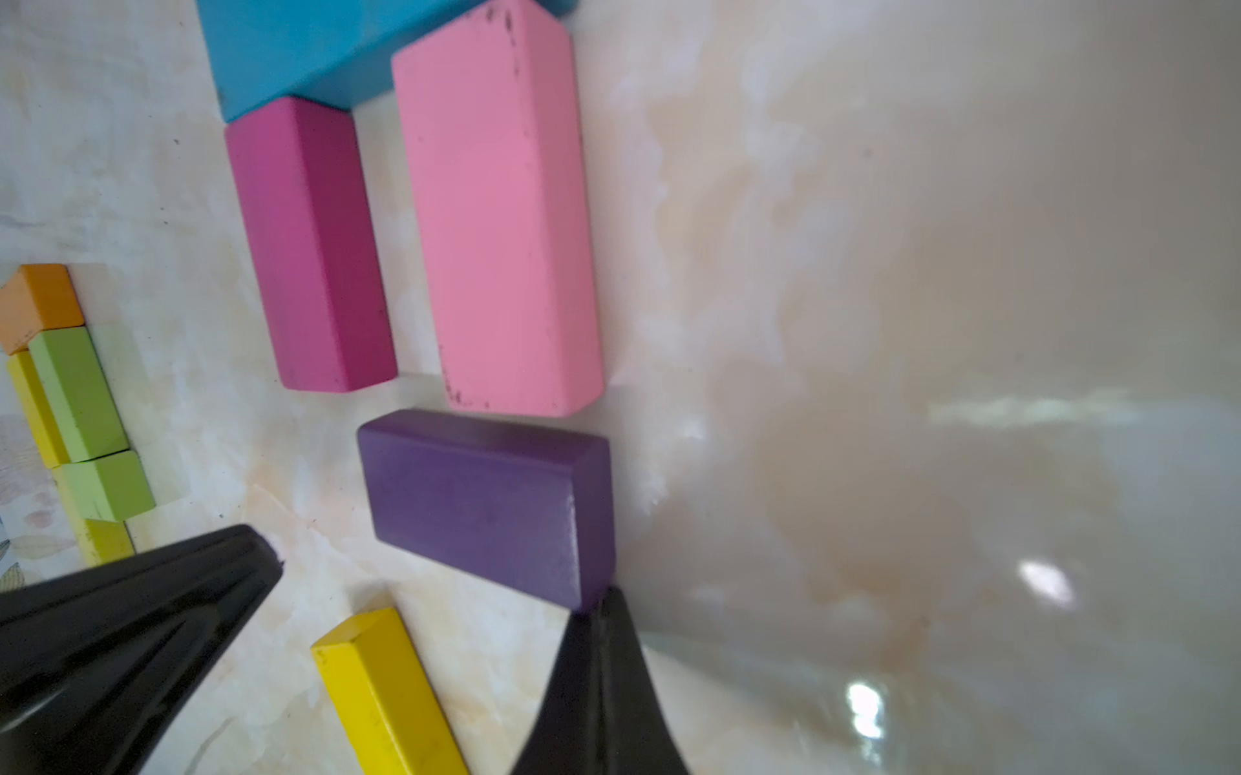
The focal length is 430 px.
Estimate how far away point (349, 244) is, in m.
0.101
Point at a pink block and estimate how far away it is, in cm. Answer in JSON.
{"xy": [295, 157], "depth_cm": 9.3}
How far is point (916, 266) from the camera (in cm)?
6.0
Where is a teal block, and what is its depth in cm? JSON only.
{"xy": [312, 50], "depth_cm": 8.4}
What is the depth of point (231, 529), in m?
0.093
